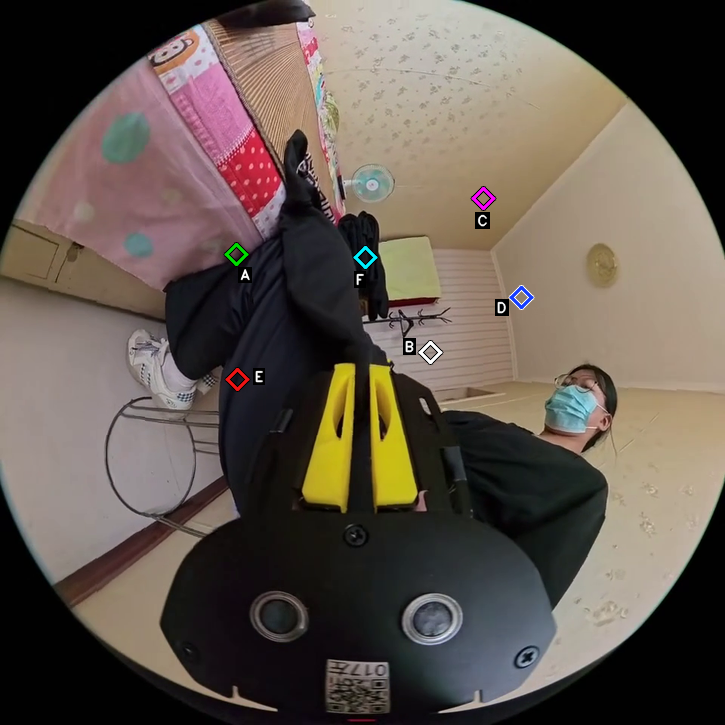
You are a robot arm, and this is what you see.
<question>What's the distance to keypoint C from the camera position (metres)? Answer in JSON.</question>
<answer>{"result_m": 2.20}</answer>
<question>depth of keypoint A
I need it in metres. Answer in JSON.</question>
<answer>{"result_m": 0.37}</answer>
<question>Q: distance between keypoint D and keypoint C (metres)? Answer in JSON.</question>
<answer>{"result_m": 1.83}</answer>
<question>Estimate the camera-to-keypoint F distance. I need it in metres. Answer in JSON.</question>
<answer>{"result_m": 0.92}</answer>
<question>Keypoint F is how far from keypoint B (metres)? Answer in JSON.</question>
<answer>{"result_m": 2.95}</answer>
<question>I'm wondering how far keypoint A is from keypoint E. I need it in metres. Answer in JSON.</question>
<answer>{"result_m": 0.28}</answer>
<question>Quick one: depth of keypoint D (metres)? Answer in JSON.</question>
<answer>{"result_m": 3.08}</answer>
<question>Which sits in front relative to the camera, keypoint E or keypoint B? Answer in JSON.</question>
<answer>{"result": "keypoint E"}</answer>
